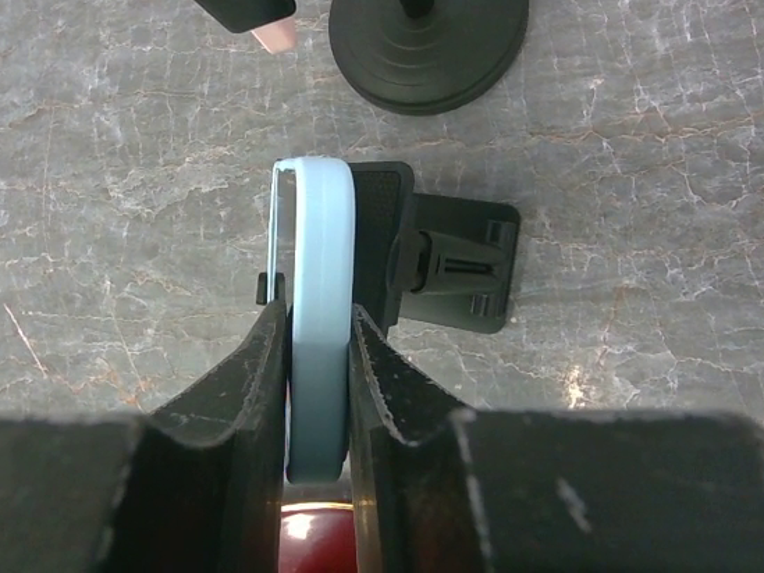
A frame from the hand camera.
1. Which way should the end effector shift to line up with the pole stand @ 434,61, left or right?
Right for the pole stand @ 434,61.
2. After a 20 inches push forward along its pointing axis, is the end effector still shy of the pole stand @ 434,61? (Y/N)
N.
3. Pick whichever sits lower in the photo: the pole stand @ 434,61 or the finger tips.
In the photo, the finger tips appear lower than the pole stand @ 434,61.
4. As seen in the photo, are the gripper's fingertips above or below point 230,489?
The gripper's fingertips appear above point 230,489 in the photo.
